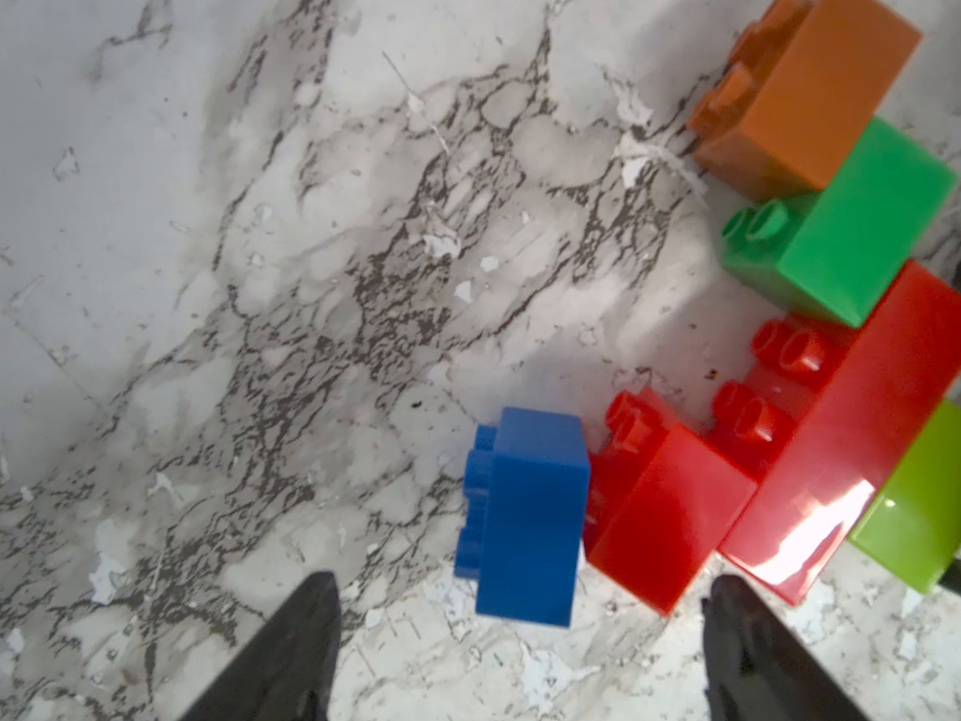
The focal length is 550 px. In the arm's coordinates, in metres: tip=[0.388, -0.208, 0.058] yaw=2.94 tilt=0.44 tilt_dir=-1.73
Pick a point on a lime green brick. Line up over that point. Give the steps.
Lime green brick: pixel (957, 467)
Where the gripper would land: (517, 573)
Offset right in the image: about 0.086 m
Offset up in the image: about 0.015 m
Image right, in the arm's axes = (cos(yaw), sin(yaw)) = (cos(2.94), sin(2.94)) = (-0.980, 0.200)
Image up, in the arm's axes = (-sin(yaw), cos(yaw)) = (-0.200, -0.980)
Move = offset right * image right + offset up * image up = 0.086 * (-0.980, 0.200) + 0.015 * (-0.200, -0.980) = (-0.087, 0.003) m
Target = tip + move = (0.388, -0.208) + (-0.087, 0.003) = (0.301, -0.205) m
Length of the move = sqrt((-0.087)^2 + 0.003^2) = 0.087 m
Already lined up (within 0.02 m)? 0.087 >= 0.02, so no
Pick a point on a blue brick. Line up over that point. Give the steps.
Blue brick: pixel (529, 467)
Where the gripper would land: (517, 573)
Offset right in the image: about 0.001 m
Offset up in the image: about 0.019 m
Image right, in the arm's axes = (cos(yaw), sin(yaw)) = (cos(2.94), sin(2.94)) = (-0.980, 0.200)
Image up, in the arm's axes = (-sin(yaw), cos(yaw)) = (-0.200, -0.980)
Move = offset right * image right + offset up * image up = 0.001 * (-0.980, 0.200) + 0.019 * (-0.200, -0.980) = (-0.005, -0.018) m
Target = tip + move = (0.388, -0.208) + (-0.005, -0.018) = (0.383, -0.226) m
Length of the move = sqrt((-0.005)^2 + (-0.018)^2) = 0.019 m
Already lined up (within 0.02 m)? 0.019 < 0.02, so yes
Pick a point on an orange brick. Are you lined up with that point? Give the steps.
Orange brick: pixel (789, 108)
Where the gripper would land: (517, 573)
Offset right in the image: about 0.049 m
Offset up in the image: about 0.079 m
Image right, in the arm's axes = (cos(yaw), sin(yaw)) = (cos(2.94), sin(2.94)) = (-0.980, 0.200)
Image up, in the arm's axes = (-sin(yaw), cos(yaw)) = (-0.200, -0.980)
Move = offset right * image right + offset up * image up = 0.049 * (-0.980, 0.200) + 0.079 * (-0.200, -0.980) = (-0.064, -0.068) m
Target = tip + move = (0.388, -0.208) + (-0.064, -0.068) = (0.324, -0.276) m
Length of the move = sqrt((-0.064)^2 + (-0.068)^2) = 0.093 m
Lined up (within 0.02 m)? 0.093 >= 0.02, so no
